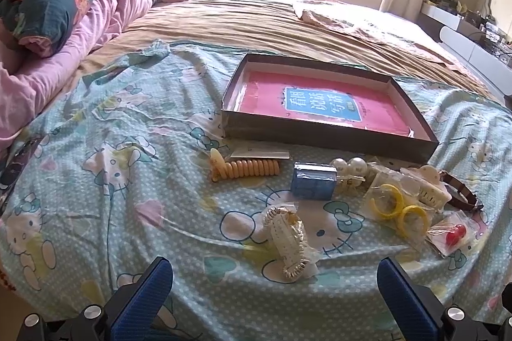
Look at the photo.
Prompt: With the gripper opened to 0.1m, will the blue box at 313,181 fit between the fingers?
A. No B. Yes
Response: B. Yes

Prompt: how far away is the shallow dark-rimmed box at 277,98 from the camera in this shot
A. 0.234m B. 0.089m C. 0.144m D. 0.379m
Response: D. 0.379m

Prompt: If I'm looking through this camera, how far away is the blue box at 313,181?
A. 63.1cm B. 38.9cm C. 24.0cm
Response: C. 24.0cm

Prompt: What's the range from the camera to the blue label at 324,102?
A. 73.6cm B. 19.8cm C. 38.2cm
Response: C. 38.2cm

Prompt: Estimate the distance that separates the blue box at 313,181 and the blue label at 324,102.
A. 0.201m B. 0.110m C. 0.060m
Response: A. 0.201m

